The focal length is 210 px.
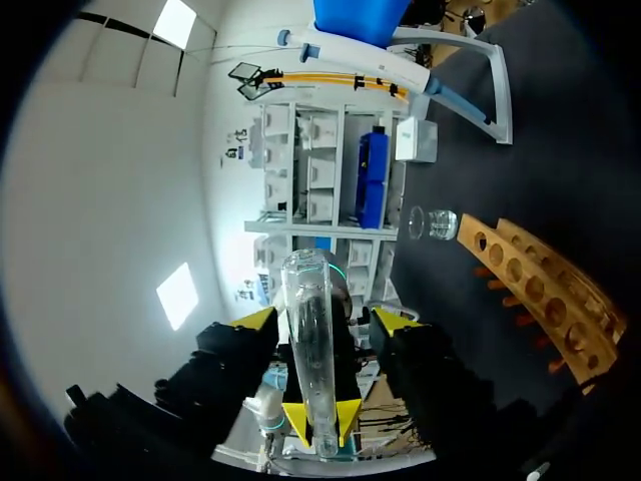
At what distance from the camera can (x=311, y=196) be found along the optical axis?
6.190 feet

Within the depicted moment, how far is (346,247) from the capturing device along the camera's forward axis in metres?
2.43

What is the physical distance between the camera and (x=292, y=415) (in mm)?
125

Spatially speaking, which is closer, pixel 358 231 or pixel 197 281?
pixel 358 231

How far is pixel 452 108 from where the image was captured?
0.623 ft

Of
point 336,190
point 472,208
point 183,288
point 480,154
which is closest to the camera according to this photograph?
point 480,154

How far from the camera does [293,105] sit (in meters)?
1.54

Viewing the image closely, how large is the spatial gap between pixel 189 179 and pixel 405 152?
243.4 centimetres

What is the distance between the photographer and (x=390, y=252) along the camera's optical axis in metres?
2.13

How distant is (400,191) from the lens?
6.640ft

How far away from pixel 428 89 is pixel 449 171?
0.915 feet

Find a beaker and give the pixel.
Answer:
[433, 221]

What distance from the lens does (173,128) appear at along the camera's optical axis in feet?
5.19

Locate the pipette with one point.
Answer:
[351,45]

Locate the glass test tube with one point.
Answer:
(305, 302)

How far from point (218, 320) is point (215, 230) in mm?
1498

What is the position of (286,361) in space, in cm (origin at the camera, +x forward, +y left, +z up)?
(18.1, 3.7, -12.6)

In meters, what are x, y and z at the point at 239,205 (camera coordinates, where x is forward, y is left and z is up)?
(2.442, 1.041, 0.355)

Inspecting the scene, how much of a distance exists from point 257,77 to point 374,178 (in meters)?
1.31

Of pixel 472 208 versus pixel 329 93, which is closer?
pixel 472 208
